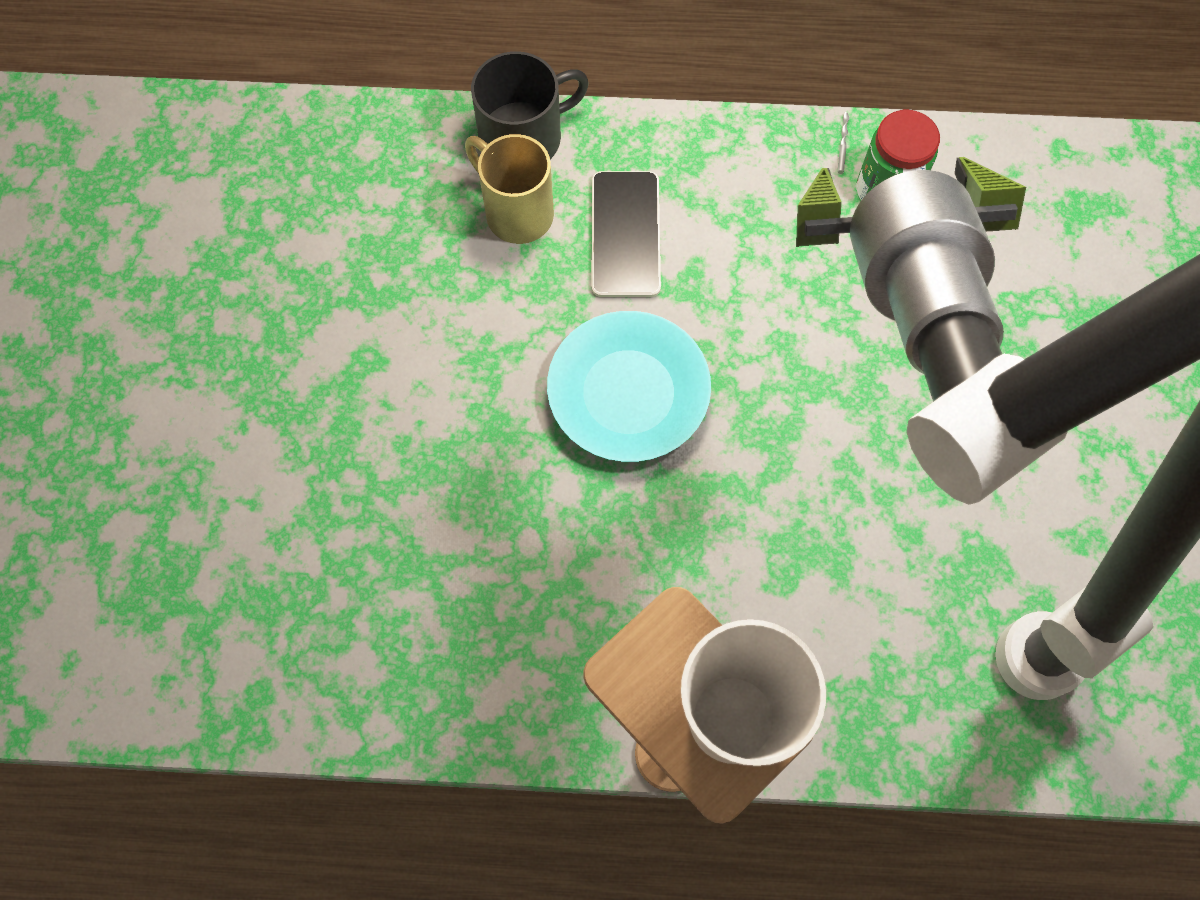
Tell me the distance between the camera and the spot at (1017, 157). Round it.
Depth: 50 inches.
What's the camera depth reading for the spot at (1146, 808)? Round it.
Maybe 41 inches.
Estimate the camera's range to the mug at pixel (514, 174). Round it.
Estimated at 49 inches.
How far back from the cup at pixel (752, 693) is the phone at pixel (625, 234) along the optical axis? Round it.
Just about 18 inches.
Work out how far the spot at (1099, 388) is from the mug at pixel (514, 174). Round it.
Best guess: 30 inches.
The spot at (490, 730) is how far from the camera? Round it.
It's 42 inches away.
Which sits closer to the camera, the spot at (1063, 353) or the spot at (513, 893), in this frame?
The spot at (1063, 353) is closer.
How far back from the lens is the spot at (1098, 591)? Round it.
34 inches or so.
